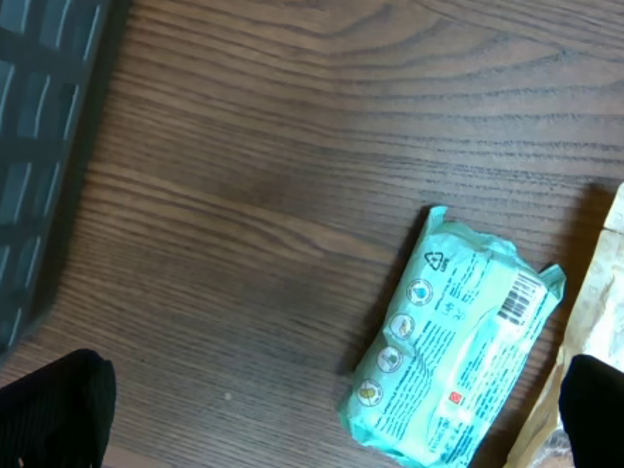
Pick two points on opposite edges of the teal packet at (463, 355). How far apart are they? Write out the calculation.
Physical size ~ 7.2 cm
Endpoints: (386, 316), (515, 381)
Apparent size = sqrt((515 - 386)**2 + (381 - 316)**2) = 144 px
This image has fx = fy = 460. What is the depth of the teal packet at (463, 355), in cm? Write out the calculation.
Depth = focal length * physical size / apparent size = 460 * 7.2 / 144 = 23.0 cm
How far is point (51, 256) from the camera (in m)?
0.242
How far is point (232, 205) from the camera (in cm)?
25.4
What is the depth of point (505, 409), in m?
0.252
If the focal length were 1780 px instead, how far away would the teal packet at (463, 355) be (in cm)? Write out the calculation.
Depth = focal length * physical size / apparent size = 1780 * 7.2 / 144 = 89.0 cm
